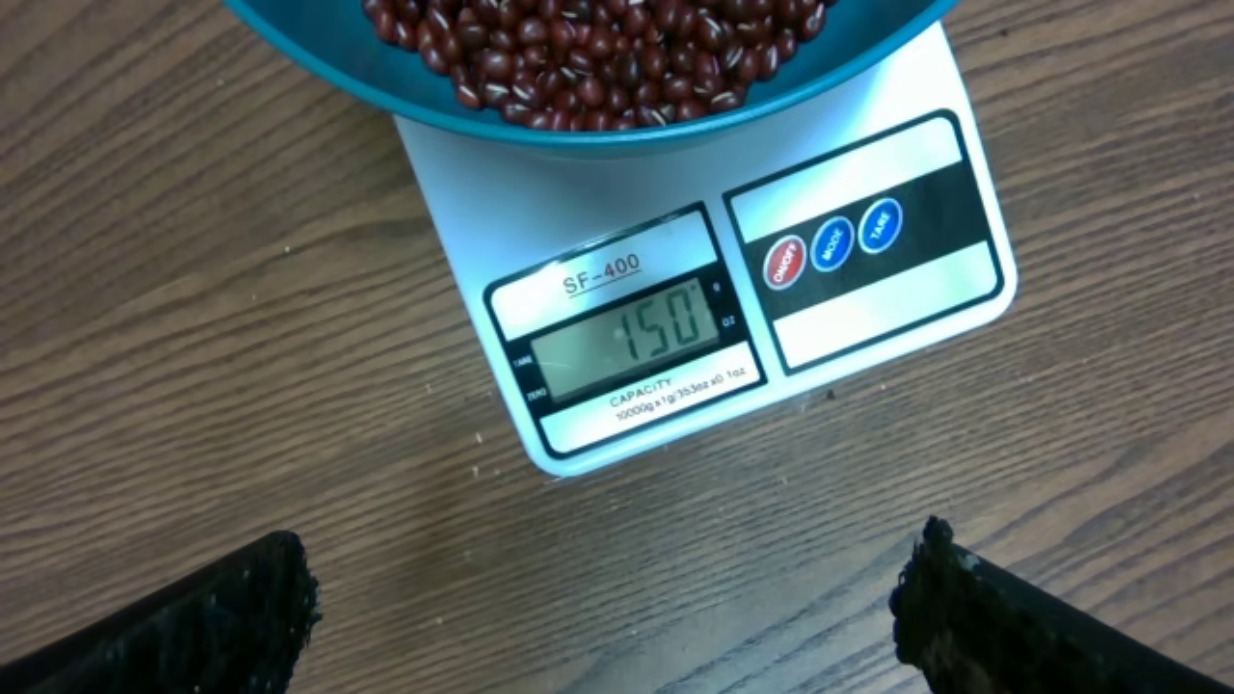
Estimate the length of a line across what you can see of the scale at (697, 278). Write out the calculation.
True span: about 15.2 cm
Edges: (467, 306), (972, 117)
Apparent span = sqrt((972 - 467)^2 + (306 - 117)^2) = 539 px
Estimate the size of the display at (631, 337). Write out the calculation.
True span: about 5.1 cm
Edges: (541, 371), (708, 309)
Apparent span = sqrt((708 - 541)^2 + (371 - 309)^2) = 178 px
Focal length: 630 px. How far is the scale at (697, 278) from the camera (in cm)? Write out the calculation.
Distance from the camera = focal length * true span / apparent span = 630 * 15.2 / 539 = 17.8 cm
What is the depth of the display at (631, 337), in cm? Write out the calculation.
Distance from the camera = focal length * true span / apparent span = 630 * 5.1 / 178 = 18.1 cm
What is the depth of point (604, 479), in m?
0.20
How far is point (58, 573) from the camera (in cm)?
20.9
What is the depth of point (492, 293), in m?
0.18
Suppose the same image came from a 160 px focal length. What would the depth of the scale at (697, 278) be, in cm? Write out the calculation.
Distance from the camera = focal length * true span / apparent span = 160 * 15.2 / 539 = 4.5 cm
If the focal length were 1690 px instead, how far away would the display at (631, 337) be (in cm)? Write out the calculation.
Distance from the camera = focal length * true span / apparent span = 1690 * 5.1 / 178 = 48.4 cm
